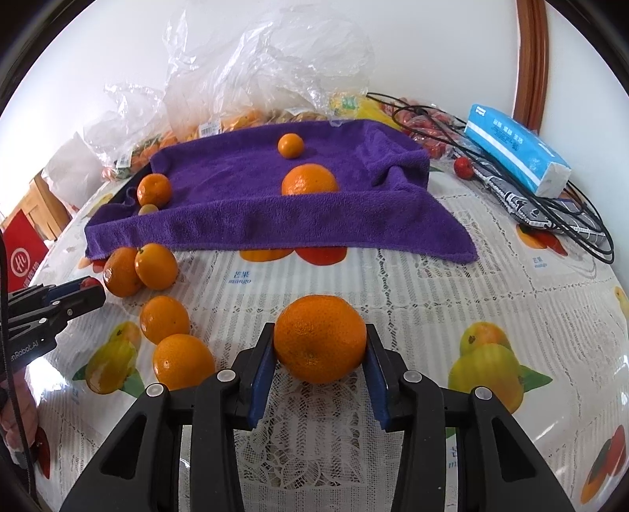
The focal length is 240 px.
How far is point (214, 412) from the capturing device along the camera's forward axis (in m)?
0.054

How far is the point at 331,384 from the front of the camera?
10.8 cm

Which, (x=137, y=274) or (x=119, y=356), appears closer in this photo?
(x=119, y=356)

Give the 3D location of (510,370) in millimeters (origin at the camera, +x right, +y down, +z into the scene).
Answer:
(114, 65, 95)

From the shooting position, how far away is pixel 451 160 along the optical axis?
0.863ft

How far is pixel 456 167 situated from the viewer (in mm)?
243

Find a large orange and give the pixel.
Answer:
(320, 338)

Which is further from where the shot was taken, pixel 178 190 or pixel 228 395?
pixel 178 190

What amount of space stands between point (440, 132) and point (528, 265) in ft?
0.718

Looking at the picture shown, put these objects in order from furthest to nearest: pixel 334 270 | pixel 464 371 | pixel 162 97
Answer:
pixel 162 97 → pixel 334 270 → pixel 464 371

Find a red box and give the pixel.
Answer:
(22, 256)

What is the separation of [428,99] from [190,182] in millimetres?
475

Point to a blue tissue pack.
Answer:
(516,155)

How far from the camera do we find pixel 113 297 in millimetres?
157

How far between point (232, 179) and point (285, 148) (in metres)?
0.071

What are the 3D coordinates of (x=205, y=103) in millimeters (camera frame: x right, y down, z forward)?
(-182, -255, 316)

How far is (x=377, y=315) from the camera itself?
0.134m

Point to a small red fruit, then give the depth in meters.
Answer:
(463,167), 0.236 meters

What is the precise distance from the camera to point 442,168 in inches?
10.04

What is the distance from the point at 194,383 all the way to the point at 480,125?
41.2 cm

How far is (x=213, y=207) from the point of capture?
0.530 ft
